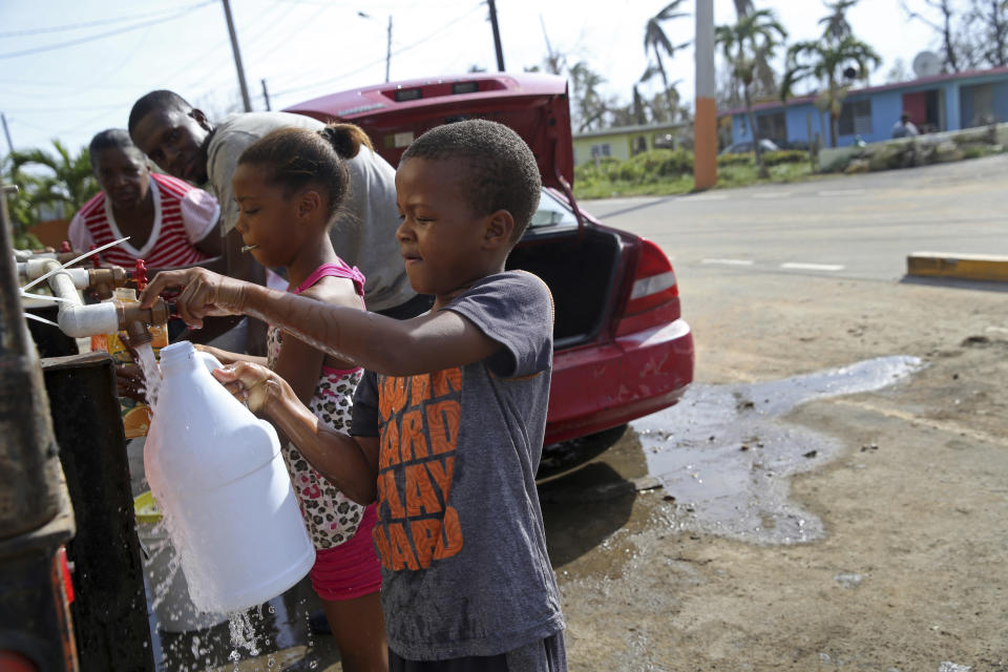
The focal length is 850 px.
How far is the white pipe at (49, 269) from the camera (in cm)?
184.3
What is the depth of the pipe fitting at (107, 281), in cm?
182.1
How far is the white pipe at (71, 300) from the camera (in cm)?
137.0
